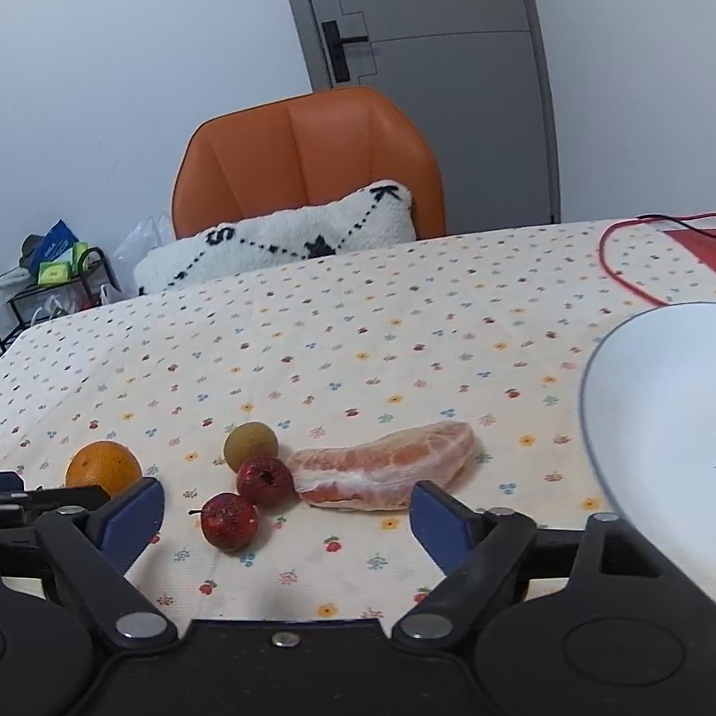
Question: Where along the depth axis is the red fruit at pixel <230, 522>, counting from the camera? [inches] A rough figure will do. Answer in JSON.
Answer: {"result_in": 8}

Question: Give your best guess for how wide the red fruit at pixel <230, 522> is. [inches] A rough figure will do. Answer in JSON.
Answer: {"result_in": 1}

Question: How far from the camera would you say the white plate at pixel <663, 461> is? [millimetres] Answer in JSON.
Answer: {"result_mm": 168}

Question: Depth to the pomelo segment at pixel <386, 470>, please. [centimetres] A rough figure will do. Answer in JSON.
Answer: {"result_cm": 20}

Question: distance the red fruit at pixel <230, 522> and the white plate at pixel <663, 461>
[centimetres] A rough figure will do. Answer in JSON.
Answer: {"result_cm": 20}

